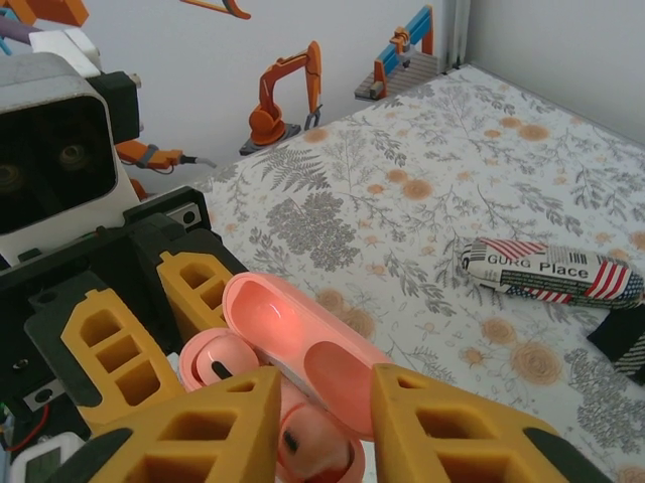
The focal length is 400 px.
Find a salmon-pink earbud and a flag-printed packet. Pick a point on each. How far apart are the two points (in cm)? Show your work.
Salmon-pink earbud: pixel (227, 356), depth: about 10.6 cm
Flag-printed packet: pixel (522, 269), depth: about 38.5 cm
Difference across the image: about 22.0 cm
Depth difference = 38.5 - 10.6 = 27.9 cm
Total distance = sqrt(difference across the image^2 + depth difference^2) = sqrt(22.0^2 + 27.9^2) = 35.5 cm
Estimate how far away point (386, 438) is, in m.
0.075
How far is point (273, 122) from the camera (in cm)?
72.8
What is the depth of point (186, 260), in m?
0.144
